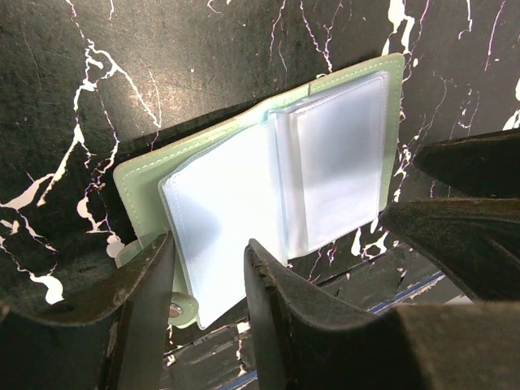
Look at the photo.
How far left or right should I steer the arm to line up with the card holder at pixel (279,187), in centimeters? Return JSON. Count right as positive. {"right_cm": 4}
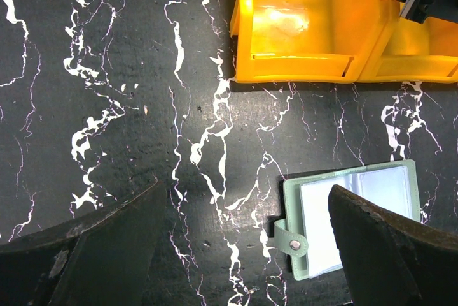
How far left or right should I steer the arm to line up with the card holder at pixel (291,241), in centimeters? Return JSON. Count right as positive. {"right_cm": 4}
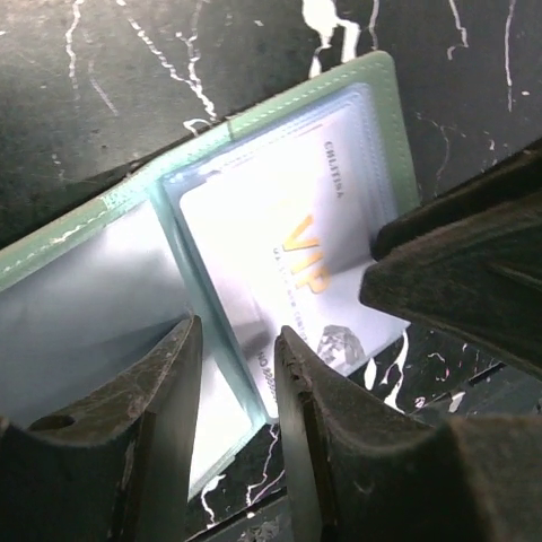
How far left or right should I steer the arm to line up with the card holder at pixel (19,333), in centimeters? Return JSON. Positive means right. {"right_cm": -6}
